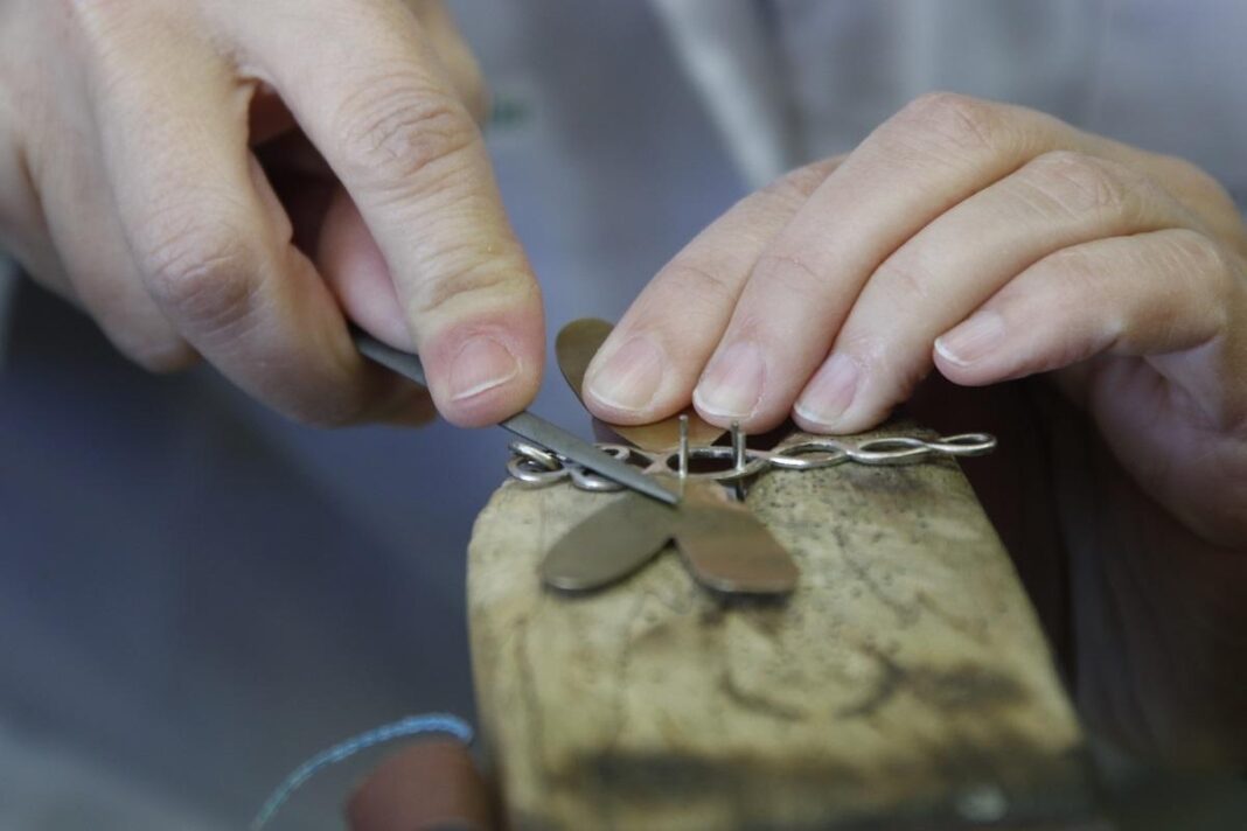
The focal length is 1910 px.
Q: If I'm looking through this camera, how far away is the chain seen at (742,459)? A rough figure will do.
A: 32 centimeters.
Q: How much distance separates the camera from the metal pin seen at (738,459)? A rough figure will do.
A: 32 centimeters.
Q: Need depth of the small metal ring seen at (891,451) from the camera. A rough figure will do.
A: 32 centimeters.
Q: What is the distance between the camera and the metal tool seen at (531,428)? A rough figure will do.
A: 34 centimeters.
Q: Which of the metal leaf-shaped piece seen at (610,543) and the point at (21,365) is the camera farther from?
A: The point at (21,365).
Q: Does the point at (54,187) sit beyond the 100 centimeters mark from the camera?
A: No.
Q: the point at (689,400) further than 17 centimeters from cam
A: Yes.
